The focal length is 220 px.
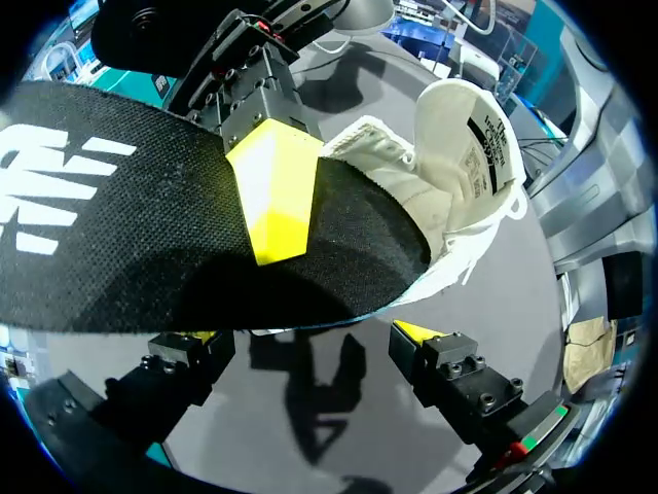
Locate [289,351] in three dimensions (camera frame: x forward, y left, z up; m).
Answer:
(0.169, 0.028, -0.089)

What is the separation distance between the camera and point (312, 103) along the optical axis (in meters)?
0.28

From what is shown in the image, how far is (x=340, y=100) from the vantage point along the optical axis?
11.22 inches

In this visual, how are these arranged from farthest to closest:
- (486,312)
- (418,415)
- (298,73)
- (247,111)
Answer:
(298,73), (486,312), (418,415), (247,111)

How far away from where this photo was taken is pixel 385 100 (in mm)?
295

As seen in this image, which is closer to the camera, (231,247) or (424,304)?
(231,247)

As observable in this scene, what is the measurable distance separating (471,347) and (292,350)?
14.4cm

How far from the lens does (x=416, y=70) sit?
0.37 metres

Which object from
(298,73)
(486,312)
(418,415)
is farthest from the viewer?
(298,73)

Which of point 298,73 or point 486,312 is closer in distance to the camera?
point 486,312

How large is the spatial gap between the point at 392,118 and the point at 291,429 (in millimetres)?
404

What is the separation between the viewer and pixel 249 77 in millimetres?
56

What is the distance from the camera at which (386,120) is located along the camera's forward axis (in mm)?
273

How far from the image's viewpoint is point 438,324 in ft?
0.59

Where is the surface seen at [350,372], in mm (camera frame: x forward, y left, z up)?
(165, -24, -109)

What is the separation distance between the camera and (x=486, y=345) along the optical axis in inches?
6.79

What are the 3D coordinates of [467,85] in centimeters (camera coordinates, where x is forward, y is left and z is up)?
(6.1, -6.5, 7.2)

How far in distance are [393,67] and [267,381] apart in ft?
1.99

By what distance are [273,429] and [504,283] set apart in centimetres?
30.1

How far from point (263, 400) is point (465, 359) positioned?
0.17m

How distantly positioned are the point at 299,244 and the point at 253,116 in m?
0.04

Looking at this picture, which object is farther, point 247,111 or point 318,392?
point 318,392

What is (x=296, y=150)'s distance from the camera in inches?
2.19
